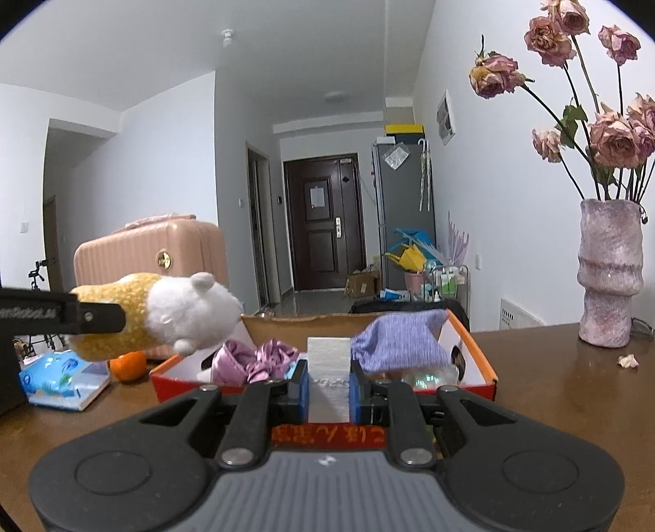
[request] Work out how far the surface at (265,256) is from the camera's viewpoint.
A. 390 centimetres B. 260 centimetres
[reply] A. 390 centimetres
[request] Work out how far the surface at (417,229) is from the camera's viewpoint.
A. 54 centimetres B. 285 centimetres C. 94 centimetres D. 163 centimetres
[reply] B. 285 centimetres
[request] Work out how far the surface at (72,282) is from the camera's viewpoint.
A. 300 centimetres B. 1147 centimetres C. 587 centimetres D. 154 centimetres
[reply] A. 300 centimetres
